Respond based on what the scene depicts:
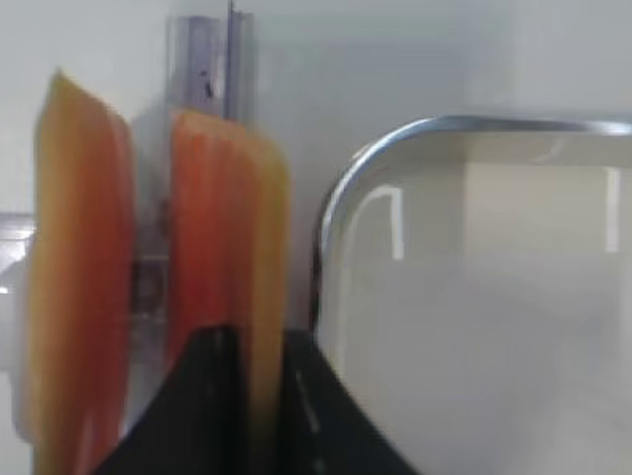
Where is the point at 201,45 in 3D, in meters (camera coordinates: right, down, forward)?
(-0.028, -0.048, 0.189)

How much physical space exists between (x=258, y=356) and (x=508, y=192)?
12.3 centimetres

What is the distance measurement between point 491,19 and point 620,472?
0.408 ft

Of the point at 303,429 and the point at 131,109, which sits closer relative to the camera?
the point at 303,429

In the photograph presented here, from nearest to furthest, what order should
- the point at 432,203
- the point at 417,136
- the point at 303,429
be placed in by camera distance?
the point at 303,429 < the point at 417,136 < the point at 432,203

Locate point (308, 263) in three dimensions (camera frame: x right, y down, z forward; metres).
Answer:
(-0.002, 0.007, 0.201)

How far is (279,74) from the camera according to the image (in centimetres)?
19.4

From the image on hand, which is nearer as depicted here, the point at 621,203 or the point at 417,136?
the point at 417,136

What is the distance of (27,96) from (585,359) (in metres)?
0.159

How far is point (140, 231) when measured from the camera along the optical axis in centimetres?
19.3

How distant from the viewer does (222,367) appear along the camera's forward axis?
10.3cm

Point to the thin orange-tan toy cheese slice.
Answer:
(225, 225)

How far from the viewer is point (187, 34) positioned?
188mm

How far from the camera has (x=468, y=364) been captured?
0.212 meters

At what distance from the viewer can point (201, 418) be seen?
0.296 ft

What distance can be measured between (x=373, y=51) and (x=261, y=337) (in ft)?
0.375

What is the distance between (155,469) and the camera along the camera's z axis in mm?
79

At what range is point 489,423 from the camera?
0.707 ft
